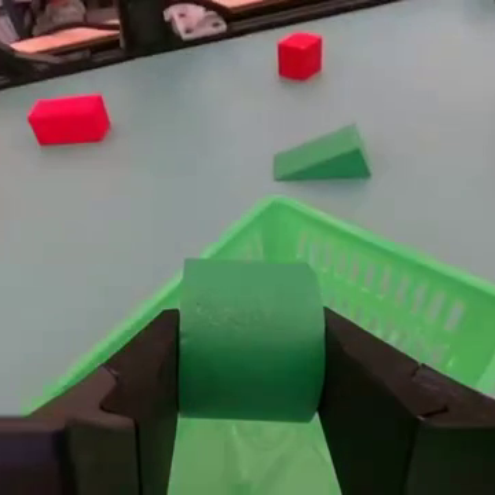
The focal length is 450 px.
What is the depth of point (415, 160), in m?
0.295
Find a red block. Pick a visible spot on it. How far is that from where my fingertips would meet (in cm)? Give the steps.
Where the fingertips would meet: pixel (241, 325), depth ≈ 10.9 cm
Red block: pixel (69, 121), depth ≈ 36.4 cm
Ahead = object depth − fingertip depth = 36.4 − 10.9 = 25.5 cm
Right of the fingertips ≈ -11.7 cm
Down from the fingertips ≈ -12.4 cm
Total distance = √(ahead² + right² + down²) = √(25.5² + (-11.7)² + (-12.4)²) = 30.7 cm
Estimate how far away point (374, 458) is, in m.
0.070
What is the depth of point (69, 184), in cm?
33.6
